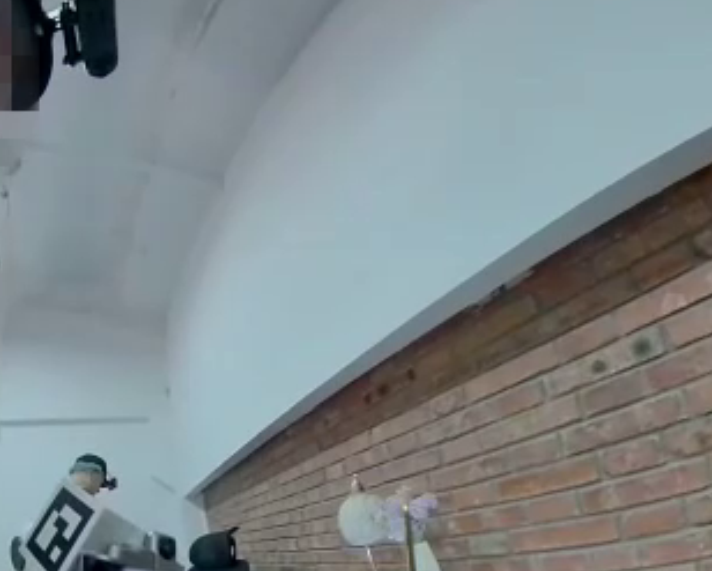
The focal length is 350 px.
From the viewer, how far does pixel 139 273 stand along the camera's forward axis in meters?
2.87

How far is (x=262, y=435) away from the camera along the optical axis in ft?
4.38

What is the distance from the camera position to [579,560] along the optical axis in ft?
1.41

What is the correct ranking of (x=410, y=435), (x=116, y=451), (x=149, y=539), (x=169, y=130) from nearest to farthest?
1. (x=149, y=539)
2. (x=410, y=435)
3. (x=169, y=130)
4. (x=116, y=451)

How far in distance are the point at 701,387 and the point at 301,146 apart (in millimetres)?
1482

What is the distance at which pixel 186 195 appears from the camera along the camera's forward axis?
2430 millimetres

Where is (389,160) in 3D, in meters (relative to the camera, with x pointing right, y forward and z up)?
(0.082, 0.962, 0.334)

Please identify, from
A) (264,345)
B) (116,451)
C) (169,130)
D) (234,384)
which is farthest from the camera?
(116,451)

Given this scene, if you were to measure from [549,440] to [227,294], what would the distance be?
65.65 inches

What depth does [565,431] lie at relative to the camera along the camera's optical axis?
548 millimetres

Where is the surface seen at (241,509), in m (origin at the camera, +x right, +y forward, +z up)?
(-0.723, 1.735, -1.248)

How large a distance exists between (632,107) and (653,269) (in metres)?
0.28

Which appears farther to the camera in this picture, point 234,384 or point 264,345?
point 234,384

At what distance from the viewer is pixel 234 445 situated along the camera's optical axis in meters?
1.49

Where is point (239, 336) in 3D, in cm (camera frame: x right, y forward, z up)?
(-53.9, 160.2, -21.4)

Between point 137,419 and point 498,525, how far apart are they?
3.10 m

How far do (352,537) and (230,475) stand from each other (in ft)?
5.14

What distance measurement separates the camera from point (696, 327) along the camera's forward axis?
424 millimetres

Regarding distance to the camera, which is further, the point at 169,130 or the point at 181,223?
the point at 181,223

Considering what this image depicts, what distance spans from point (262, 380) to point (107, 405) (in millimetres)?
2278

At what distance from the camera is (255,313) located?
1.48 m

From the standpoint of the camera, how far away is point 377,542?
68.1 cm

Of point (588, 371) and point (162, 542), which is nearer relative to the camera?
point (162, 542)
